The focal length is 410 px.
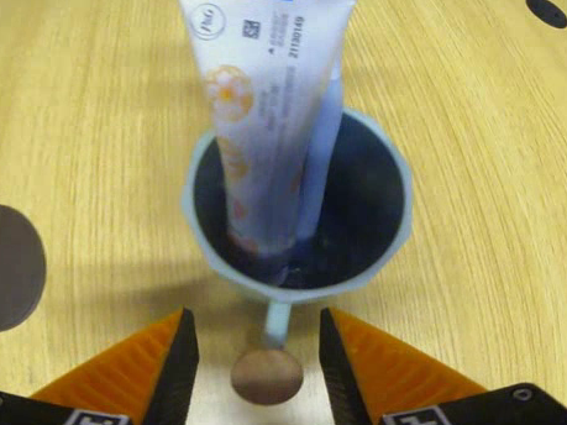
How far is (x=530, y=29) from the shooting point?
281 mm

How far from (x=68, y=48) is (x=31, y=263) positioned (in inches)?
7.32

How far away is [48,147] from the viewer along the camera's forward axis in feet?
0.720

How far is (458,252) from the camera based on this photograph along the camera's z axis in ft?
0.700

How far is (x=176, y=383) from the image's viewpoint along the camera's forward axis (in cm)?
11.2

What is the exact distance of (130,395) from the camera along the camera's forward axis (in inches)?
3.68

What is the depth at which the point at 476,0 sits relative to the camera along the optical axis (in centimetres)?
28.7

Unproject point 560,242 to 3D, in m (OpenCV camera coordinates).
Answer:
(0.184, 0.032, 0.217)

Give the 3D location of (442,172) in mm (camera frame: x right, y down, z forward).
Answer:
(98, -25, 229)

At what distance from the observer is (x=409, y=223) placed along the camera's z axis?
0.120 metres

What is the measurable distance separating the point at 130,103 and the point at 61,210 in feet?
0.297

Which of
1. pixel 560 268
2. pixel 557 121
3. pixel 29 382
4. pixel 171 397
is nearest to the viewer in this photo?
pixel 171 397

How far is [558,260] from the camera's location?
21.3 cm

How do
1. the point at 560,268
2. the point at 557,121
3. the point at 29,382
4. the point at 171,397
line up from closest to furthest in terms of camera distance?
1. the point at 171,397
2. the point at 29,382
3. the point at 560,268
4. the point at 557,121

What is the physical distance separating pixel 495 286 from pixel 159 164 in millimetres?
215

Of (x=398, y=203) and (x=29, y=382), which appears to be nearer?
(x=398, y=203)

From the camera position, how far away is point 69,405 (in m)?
0.083

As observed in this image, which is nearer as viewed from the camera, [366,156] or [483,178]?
[366,156]

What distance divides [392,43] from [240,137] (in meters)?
0.219

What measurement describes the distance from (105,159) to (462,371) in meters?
0.252

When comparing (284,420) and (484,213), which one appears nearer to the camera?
(284,420)

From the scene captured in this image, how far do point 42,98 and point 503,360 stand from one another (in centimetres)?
35.7

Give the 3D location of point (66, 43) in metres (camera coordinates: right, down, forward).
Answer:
(-0.170, -0.144, 0.248)
